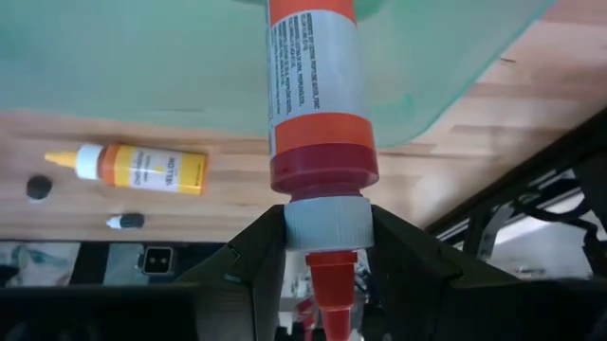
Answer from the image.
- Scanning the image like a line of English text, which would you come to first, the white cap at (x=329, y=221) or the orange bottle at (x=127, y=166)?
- The orange bottle.
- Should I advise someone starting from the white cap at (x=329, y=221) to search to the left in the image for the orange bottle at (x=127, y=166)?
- Yes.
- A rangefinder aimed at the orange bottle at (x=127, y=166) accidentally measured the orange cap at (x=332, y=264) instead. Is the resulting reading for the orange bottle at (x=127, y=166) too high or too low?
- Too low.
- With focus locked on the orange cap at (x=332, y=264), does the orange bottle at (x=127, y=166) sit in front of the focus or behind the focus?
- Behind the focus.
